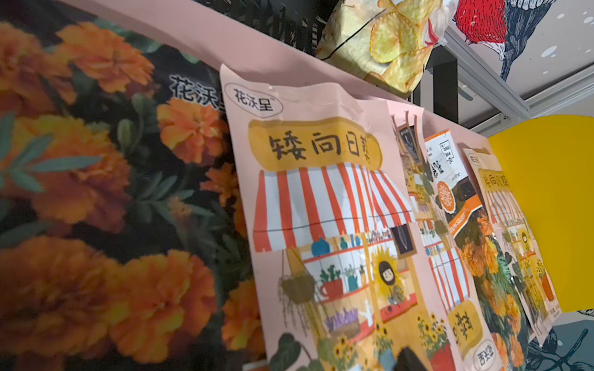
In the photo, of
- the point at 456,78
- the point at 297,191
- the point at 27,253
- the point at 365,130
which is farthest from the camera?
the point at 456,78

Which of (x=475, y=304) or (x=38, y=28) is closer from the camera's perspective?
(x=38, y=28)

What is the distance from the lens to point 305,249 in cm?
12.0

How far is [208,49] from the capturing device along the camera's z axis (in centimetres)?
14.1

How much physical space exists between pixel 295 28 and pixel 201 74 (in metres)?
0.208

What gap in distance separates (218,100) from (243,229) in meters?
0.049

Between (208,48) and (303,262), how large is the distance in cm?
9.4

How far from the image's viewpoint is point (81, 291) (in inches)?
3.24

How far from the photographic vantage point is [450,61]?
43.5 centimetres

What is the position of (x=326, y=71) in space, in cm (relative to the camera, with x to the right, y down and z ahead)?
(1.8, -6.6, 19.7)

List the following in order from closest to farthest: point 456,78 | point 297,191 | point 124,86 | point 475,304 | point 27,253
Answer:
point 27,253 → point 124,86 → point 297,191 → point 475,304 → point 456,78

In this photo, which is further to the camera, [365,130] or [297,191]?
[365,130]

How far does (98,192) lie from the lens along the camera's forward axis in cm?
9.2

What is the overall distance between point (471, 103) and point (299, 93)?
2.308ft

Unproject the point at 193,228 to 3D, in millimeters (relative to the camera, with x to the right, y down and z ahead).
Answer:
(-33, 13, 106)

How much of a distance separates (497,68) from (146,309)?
2.303ft

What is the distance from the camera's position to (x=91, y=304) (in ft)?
0.271

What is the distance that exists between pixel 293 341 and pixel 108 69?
10.0 cm

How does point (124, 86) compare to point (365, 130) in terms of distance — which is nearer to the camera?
point (124, 86)

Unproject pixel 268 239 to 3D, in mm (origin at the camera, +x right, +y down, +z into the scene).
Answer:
(-10, 18, 116)

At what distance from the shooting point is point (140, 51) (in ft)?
0.374

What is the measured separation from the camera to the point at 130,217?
9.5 centimetres

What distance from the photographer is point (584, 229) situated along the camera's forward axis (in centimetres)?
31.6
